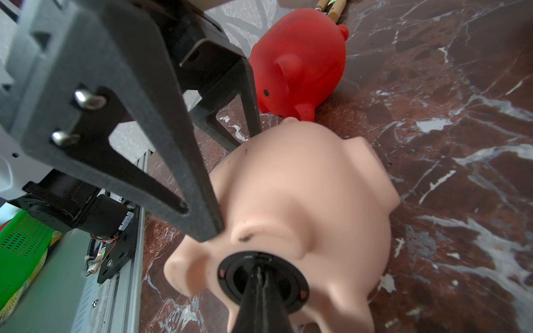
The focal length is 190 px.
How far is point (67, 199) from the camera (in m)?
0.284
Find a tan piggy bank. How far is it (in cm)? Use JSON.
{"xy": [306, 193], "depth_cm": 7.1}
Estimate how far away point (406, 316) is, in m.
0.103
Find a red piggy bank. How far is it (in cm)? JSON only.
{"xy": [298, 54], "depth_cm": 18.8}
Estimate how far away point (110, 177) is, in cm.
7.3
